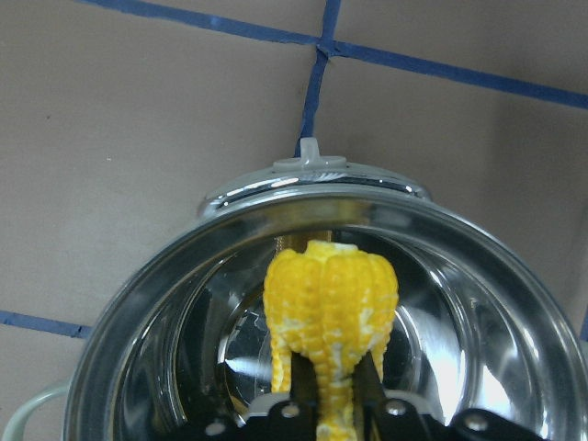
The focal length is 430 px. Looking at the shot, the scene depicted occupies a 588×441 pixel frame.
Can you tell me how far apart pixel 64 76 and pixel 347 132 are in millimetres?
204

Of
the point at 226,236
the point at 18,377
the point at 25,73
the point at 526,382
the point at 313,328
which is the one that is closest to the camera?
the point at 313,328

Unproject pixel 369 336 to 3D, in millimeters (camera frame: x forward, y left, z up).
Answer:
(140, -24, -38)

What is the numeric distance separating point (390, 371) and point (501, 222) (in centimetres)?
13.6

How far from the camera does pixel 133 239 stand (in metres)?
0.314

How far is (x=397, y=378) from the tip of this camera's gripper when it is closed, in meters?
0.140

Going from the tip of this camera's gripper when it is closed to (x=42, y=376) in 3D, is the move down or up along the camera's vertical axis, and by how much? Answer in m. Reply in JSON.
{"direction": "down", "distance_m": 0.060}

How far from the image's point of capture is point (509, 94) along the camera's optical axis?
305 mm

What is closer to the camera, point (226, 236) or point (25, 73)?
point (226, 236)

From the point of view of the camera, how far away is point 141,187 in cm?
31.0

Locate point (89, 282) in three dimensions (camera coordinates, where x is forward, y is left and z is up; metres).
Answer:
(0.317, 0.154, -0.045)

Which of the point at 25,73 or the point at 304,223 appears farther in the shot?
the point at 25,73

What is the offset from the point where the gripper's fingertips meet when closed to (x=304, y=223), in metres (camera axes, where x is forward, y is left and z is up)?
(0.024, 0.009, 0.057)

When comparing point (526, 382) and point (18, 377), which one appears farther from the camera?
point (18, 377)

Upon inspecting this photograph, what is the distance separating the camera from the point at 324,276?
0.141 metres

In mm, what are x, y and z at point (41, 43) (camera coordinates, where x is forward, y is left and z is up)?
(298, 179, 126)

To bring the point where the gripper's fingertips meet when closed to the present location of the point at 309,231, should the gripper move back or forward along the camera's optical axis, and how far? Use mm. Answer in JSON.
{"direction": "forward", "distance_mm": 27}

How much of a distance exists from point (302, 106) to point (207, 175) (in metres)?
0.085

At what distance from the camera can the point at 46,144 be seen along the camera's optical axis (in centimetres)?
30.6

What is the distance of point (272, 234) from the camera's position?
0.609 feet

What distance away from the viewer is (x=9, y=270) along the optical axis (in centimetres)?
31.5

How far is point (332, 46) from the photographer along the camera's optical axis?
30.0 centimetres

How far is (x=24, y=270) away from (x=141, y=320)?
18.3 centimetres

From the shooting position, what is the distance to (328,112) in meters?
0.305

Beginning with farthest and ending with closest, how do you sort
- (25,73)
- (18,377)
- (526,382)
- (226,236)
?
(18,377) > (25,73) > (526,382) > (226,236)

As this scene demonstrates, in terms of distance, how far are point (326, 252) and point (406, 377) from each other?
171mm
